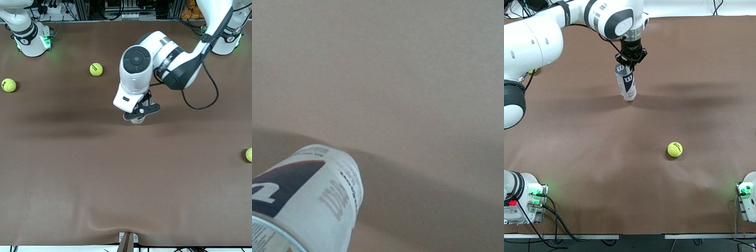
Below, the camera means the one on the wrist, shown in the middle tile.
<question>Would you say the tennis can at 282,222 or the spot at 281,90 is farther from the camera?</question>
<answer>spot at 281,90</answer>
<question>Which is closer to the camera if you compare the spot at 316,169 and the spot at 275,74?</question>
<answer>spot at 316,169</answer>
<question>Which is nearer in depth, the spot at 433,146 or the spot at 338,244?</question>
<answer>spot at 338,244</answer>
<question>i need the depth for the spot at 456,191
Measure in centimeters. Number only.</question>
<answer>37.6</answer>
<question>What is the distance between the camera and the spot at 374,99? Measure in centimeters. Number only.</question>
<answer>35.7</answer>
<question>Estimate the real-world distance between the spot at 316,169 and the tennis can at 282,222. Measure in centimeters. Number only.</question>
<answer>7.7</answer>
